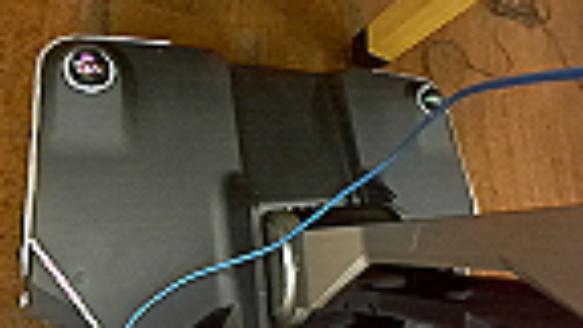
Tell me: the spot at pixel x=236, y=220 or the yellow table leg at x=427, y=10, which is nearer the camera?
The spot at pixel x=236, y=220, I think.
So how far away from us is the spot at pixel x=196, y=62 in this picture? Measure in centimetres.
It's about 49.5 centimetres away.
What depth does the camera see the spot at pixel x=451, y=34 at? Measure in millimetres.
Roughly 1196 millimetres.
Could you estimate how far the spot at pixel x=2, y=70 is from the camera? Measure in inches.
Roughly 24.7 inches.
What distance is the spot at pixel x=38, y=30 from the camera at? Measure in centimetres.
I'd say 66.2 centimetres.
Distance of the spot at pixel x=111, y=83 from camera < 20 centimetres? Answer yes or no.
No
